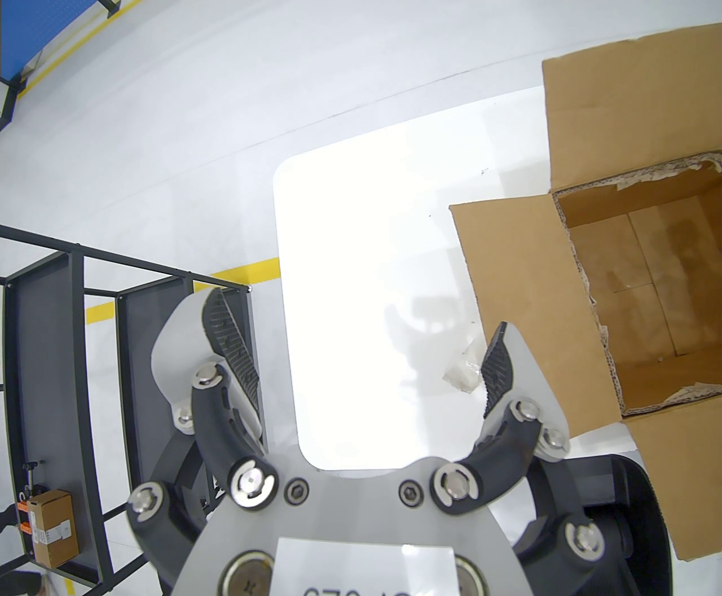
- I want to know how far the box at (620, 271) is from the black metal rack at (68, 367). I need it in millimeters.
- 1098 mm
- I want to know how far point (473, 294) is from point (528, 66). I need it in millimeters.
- 1280 mm
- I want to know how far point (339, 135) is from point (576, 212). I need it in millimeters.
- 1160 mm
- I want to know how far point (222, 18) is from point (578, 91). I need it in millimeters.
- 2236 mm
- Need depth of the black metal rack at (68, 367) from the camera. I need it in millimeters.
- 589 mm
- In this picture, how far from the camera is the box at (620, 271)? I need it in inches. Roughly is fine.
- 15 in
